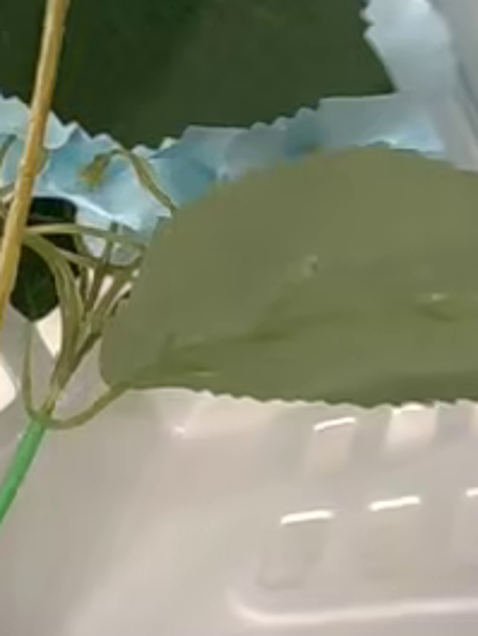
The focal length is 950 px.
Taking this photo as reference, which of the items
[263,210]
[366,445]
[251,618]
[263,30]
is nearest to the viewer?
[263,30]

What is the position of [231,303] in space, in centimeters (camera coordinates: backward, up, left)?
(-20.2, 0.4, 0.2)

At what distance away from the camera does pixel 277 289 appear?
0.199m

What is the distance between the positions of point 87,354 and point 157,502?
90 mm

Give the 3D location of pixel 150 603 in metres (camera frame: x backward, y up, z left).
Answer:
(-0.258, -0.074, 0.024)

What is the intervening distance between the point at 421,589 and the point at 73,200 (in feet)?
0.376

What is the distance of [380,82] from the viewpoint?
0.540ft

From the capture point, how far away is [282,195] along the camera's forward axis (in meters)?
0.187

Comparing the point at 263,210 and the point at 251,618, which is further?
the point at 251,618

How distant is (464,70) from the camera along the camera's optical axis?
0.239 m

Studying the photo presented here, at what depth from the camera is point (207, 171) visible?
0.649 ft

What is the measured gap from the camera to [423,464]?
0.258 meters

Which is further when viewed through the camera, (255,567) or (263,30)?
(255,567)

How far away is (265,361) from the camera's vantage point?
0.689ft

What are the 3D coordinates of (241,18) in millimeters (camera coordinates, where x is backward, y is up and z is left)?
(-162, 53, -1)

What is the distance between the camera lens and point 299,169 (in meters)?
0.184

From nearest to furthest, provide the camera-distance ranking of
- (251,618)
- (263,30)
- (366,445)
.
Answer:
(263,30) < (251,618) < (366,445)

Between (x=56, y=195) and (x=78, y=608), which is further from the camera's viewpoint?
(x=78, y=608)

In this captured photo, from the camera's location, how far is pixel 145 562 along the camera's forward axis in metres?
0.274

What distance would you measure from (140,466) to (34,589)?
0.057 metres

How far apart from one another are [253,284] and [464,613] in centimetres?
8.1

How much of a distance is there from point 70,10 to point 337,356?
0.093 meters

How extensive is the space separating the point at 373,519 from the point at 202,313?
0.259 feet
